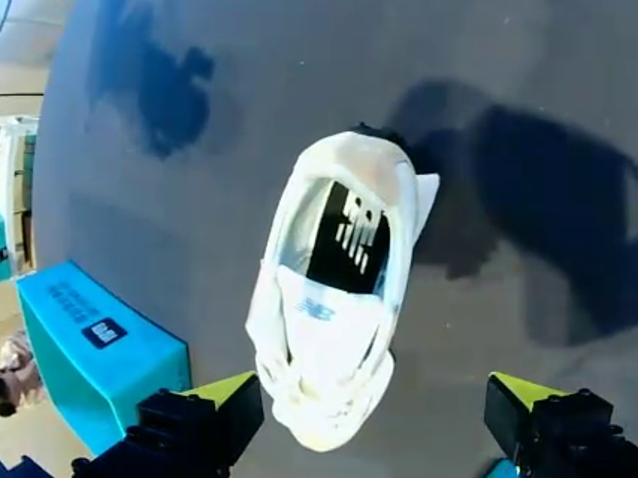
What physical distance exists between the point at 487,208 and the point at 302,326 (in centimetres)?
16.5

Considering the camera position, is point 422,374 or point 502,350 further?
point 422,374

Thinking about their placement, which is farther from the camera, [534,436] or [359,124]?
[359,124]

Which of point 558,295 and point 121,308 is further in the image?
point 121,308

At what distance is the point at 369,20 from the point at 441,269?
228mm

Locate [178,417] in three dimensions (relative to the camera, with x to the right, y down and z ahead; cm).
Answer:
(-3.7, 4.2, 6.3)

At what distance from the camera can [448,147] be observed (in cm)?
22.5

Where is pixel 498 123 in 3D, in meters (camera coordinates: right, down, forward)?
(0.135, -0.094, 0.206)

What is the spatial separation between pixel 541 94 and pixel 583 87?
0.044 metres

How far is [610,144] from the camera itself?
168 millimetres

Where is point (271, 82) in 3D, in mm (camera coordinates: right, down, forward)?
(-50, -146, 271)

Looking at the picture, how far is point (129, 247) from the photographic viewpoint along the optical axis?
1.278 ft

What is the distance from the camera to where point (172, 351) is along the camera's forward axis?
0.354 metres

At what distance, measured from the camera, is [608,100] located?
0.527 ft

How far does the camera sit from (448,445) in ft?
0.879

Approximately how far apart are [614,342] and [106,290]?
2.231 feet

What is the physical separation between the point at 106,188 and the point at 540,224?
1.756 feet

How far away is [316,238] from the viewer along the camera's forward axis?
0.233 metres

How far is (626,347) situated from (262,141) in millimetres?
409

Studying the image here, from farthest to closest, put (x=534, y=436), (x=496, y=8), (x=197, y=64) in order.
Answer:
(x=197, y=64)
(x=496, y=8)
(x=534, y=436)

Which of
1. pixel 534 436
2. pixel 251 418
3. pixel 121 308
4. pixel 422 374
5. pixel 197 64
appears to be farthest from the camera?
pixel 121 308

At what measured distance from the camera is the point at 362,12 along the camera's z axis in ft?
0.750

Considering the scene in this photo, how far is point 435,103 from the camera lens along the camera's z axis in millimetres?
222
